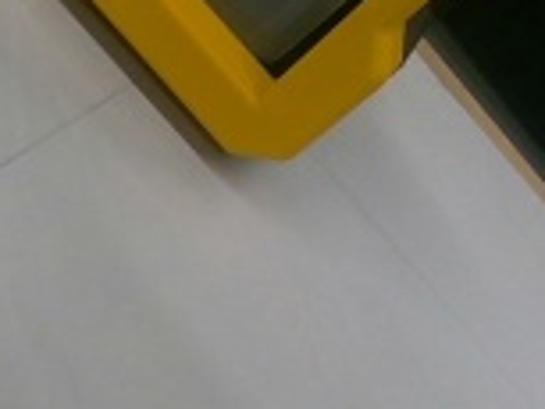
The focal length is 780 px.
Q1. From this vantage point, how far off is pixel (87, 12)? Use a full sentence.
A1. From the lens, pixel (87, 12) is about 0.201 m away.

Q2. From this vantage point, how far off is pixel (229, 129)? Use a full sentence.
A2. From the lens, pixel (229, 129) is about 0.191 m away.

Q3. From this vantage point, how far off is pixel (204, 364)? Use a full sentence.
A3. From the lens, pixel (204, 364) is about 0.163 m away.

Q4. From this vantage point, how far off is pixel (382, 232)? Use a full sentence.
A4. From the lens, pixel (382, 232) is about 0.252 m away.

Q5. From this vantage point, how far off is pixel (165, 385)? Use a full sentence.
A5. From the lens, pixel (165, 385) is about 0.152 m away.

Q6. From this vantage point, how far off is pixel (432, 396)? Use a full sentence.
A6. From the lens, pixel (432, 396) is about 0.222 m away.

